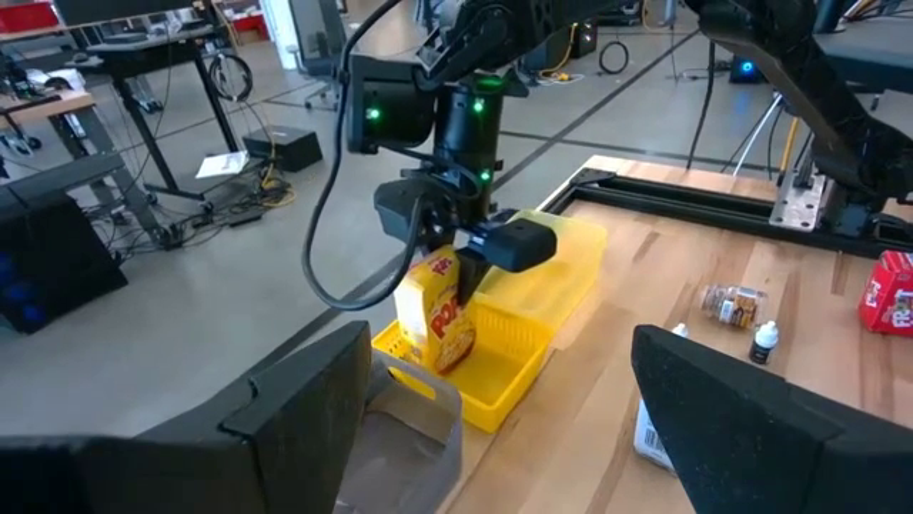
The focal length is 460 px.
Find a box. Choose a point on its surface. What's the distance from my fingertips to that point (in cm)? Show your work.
Where the fingertips would meet: pixel (503, 342), depth ≈ 11.0 cm
Box: pixel (886, 304), depth ≈ 45.4 cm
Forward = object depth - fingertip depth = 45.4 - 11.0 = 34.4 cm
Right of the fingertips ≈ 41.3 cm
Down from the fingertips ≈ 2.4 cm
Straight-line distance = √(forward² + right² + down²) = √(34.4² + 41.3² + 2.4²) = 53.8 cm
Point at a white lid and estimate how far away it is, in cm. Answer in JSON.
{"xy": [765, 336], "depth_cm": 44.1}
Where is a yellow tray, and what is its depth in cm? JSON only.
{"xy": [492, 377], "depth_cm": 47.9}
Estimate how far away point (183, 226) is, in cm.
271.2
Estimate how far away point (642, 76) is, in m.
4.109
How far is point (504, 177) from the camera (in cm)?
280.4
